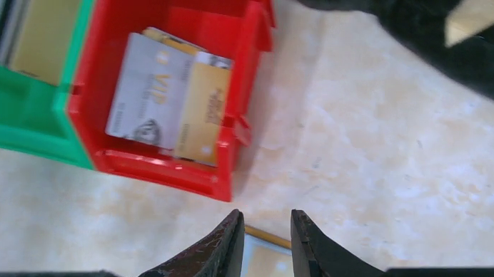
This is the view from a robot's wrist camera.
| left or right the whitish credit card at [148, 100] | Left |
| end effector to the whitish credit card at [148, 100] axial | 133mm |
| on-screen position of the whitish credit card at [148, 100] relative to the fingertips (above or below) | Above |
